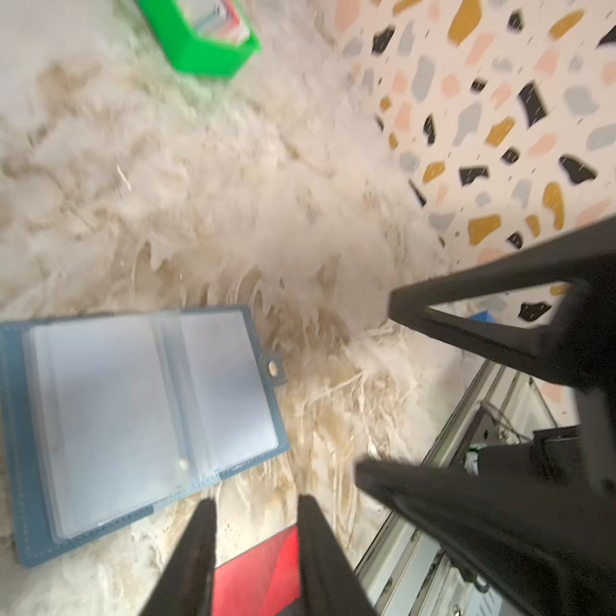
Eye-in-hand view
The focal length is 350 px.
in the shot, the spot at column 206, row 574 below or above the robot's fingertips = below
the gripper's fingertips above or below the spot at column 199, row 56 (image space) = below
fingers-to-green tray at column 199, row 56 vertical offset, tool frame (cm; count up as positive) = +14.5
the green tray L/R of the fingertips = left
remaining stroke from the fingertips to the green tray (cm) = 30.9
